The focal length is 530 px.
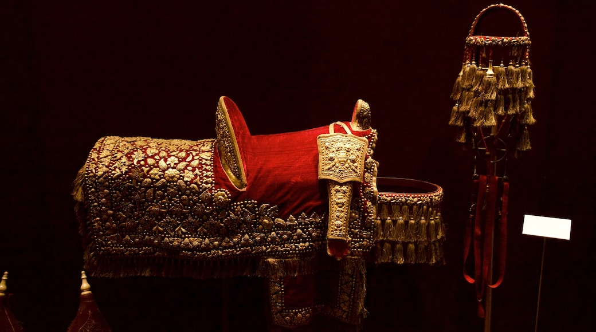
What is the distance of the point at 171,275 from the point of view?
2.03 metres

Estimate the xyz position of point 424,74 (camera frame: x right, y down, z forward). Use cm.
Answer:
(60, -44, 252)

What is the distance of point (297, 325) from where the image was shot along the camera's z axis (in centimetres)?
198

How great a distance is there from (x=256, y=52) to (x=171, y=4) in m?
0.45

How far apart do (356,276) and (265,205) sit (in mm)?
433

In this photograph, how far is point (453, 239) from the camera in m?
2.65

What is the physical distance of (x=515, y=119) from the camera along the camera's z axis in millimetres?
2137

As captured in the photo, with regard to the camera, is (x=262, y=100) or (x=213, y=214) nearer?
(x=213, y=214)

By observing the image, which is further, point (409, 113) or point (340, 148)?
point (409, 113)

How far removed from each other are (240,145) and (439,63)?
109 cm

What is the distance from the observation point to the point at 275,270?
6.41 feet

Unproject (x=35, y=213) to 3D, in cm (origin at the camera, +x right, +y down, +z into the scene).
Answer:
(-127, 23, 258)

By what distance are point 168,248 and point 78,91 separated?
102 centimetres

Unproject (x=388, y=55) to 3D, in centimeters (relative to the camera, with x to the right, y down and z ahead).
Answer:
(43, -53, 252)

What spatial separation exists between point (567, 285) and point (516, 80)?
1205 mm

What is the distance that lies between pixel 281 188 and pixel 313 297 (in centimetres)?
44

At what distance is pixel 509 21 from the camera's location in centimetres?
241

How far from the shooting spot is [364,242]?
1.95 metres

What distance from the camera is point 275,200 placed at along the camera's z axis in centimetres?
194

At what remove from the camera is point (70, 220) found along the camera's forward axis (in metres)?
2.62
